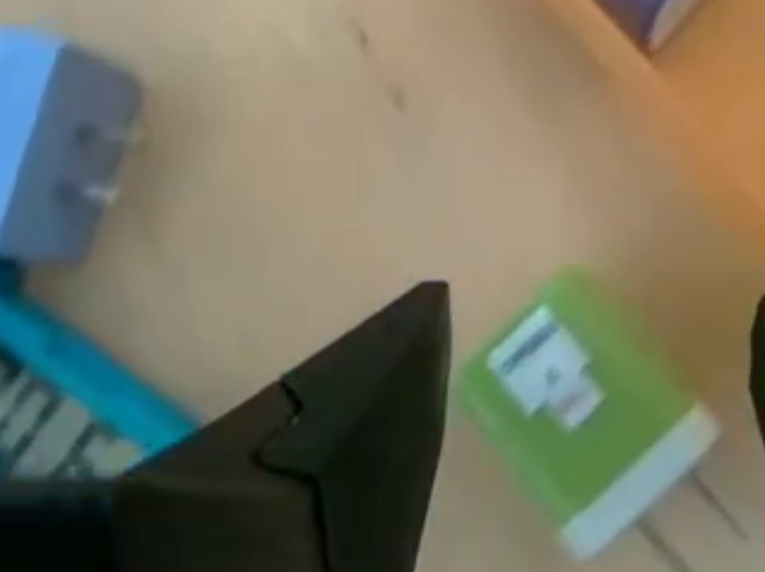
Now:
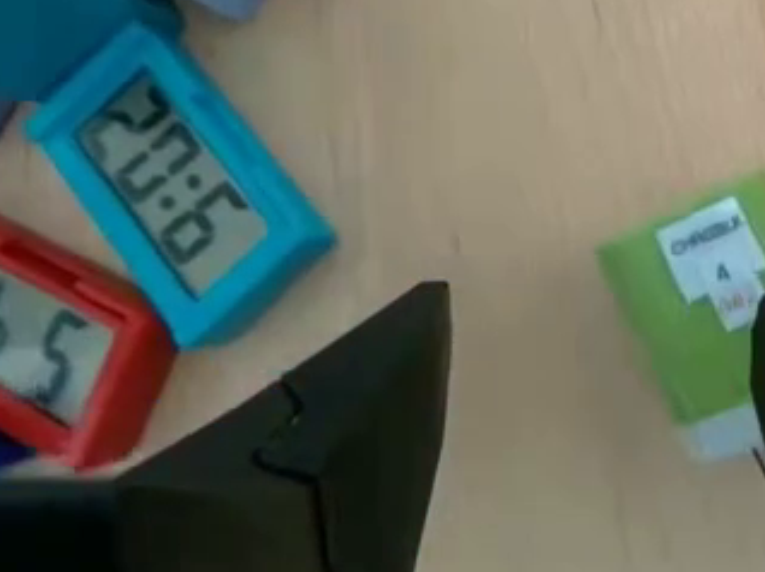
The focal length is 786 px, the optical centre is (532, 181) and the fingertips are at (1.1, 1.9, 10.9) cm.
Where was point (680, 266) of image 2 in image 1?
[514, 382]
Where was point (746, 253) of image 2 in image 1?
[568, 353]
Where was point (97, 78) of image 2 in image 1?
out of view
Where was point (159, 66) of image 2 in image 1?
[3, 326]
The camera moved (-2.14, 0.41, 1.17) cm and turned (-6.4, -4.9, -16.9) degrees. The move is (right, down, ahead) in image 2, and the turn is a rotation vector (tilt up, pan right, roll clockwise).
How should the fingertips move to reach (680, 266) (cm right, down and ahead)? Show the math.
Same point in image 1: (514, 382)
Lens distortion: small
Without the rotation = (514, 382) rotated by (6.4, 4.9, 16.9) degrees = (536, 288)
Disparity in x = 536 − 680 = -144 px
Pixels from centre = 536 − 532 = 4 px
Depth = (focal length × move right − pixels from centre × move ahead) / disparity = (786 × (-2.14) − 4 × 1.17) / (-144) = (-1682.04 − 4.68) / (-144) = -1686.72 / (-144) = 11.7 cm
Right of the camera = (x − centre x) × depth / focal length = (680 − 532) × 11.7 / 786 = 2.2 cm
Down from the camera = (y − centre y) × depth / focal length = (266 − 181) × 11.7 / 786 = 1.3 cm
From the fingertips = (right, down, depth) − fingertips = (2.2, 1.3, 11.7) − (1.1, 1.9, 10.9) = (1.1, -0.6, 0.8) cm
If I closed now, would that point be between the fingertips? maybe
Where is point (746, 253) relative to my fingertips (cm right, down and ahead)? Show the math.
Same point in image 1: (568, 353)
Lens distortion: small
Without the rotation = (568, 353) rotated by (6.4, 4.9, 16.9) degrees = (595, 277)
Disparity in x = 595 − 746 = -151 px
Pixels from centre = 595 − 532 = 63 px
Depth = (focal length × move right − pixels from centre × move ahead) / disparity = (786 × (-2.14) − 63 × 1.17) / (-151) = (-1682.04 − 73.71) / (-151) = -1755.75 / (-151) = 11.6 cm
Right of the camera = (x − centre x) × depth / focal length = (746 − 532) × 11.6 / 786 = 3.2 cm
Down from the camera = (y − centre y) × depth / focal length = (253 − 181) × 11.6 / 786 = 1.1 cm
From the fingertips = (right, down, depth) − fingertips = (3.2, 1.1, 11.6) − (1.1, 1.9, 10.9) = (2.1, -0.8, 0.7) cm
If I closed now, would that point be between the fingertips? maybe
